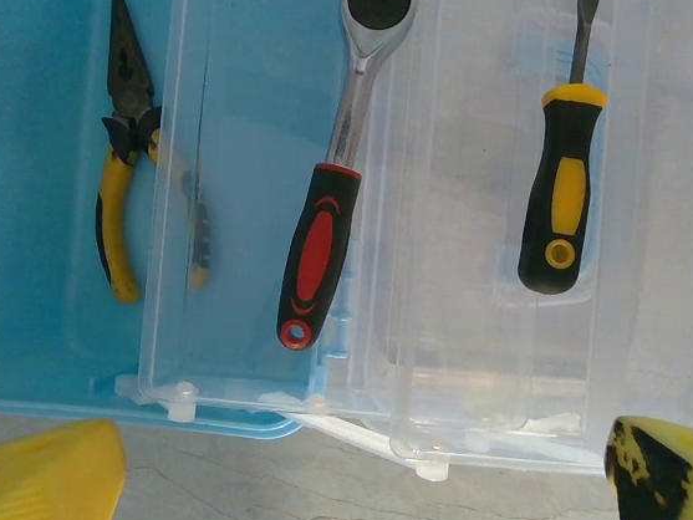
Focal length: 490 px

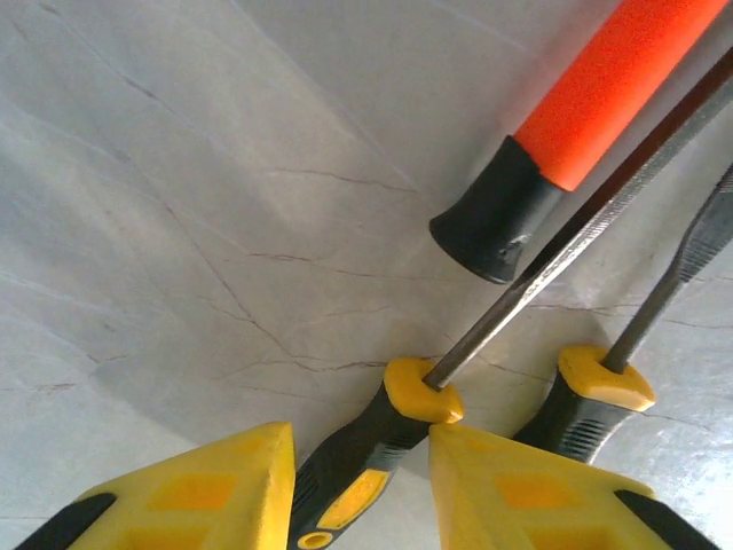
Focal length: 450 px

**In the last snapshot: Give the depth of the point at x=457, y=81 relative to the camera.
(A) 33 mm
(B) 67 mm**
B

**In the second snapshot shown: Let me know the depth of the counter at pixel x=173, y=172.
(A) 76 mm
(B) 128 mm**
A

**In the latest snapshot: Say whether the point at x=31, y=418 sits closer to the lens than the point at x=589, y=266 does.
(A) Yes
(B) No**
B

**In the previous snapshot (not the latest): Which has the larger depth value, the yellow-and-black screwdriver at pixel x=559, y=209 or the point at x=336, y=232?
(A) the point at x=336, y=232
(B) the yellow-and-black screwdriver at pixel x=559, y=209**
A

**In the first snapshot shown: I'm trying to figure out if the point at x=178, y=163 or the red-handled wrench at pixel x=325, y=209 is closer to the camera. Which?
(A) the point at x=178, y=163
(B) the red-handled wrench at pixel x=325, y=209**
B

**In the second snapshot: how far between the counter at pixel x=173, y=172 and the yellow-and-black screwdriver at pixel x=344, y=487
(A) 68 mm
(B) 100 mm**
A

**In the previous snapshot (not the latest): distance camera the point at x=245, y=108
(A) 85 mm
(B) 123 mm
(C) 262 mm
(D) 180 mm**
C

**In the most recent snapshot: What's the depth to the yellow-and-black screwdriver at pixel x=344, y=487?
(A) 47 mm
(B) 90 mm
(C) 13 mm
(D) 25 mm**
B

